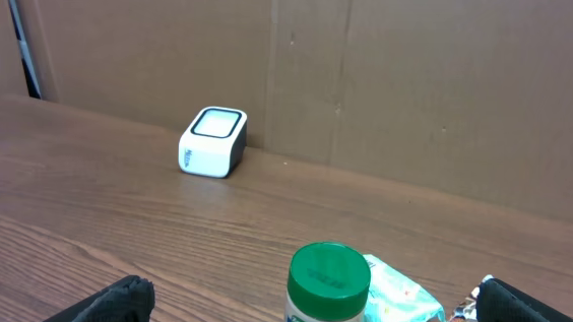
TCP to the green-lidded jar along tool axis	12.4 cm
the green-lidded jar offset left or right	0.6 cm to the right
